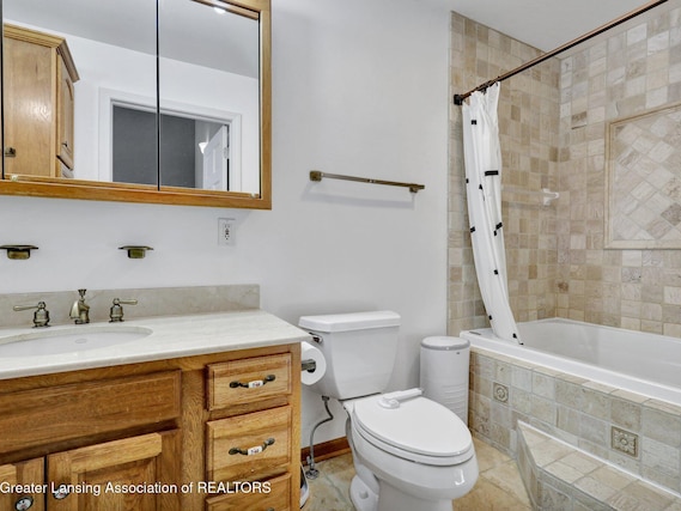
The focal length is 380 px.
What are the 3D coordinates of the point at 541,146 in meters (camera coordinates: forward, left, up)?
(2.80, -1.49, 0.80)

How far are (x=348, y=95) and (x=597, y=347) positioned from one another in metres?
2.33

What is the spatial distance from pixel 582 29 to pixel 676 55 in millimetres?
568

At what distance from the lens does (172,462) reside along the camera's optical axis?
1.05 meters

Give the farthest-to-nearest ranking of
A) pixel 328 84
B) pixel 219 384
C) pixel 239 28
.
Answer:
pixel 328 84 > pixel 239 28 > pixel 219 384

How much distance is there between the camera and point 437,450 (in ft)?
4.03

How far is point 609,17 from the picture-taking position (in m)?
2.37

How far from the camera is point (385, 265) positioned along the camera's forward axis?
7.01ft

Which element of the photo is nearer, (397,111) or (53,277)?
(53,277)

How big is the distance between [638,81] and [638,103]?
0.14 meters

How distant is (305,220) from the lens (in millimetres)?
1880

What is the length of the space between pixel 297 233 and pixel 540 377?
1367 millimetres

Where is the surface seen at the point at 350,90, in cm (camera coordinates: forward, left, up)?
(201, -5, 87)

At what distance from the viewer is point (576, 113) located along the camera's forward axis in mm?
2807

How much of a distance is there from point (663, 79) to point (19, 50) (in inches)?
128

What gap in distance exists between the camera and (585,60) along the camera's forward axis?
108 inches

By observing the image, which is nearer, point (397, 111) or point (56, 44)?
point (56, 44)

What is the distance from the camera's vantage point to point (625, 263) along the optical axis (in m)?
2.50

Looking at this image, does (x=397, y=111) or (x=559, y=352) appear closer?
(x=397, y=111)

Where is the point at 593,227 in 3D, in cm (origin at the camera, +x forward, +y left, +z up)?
(268, -179, 19)

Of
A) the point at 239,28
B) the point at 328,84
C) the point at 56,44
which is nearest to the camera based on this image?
the point at 56,44

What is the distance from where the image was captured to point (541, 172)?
111 inches

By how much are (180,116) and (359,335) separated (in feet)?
3.88
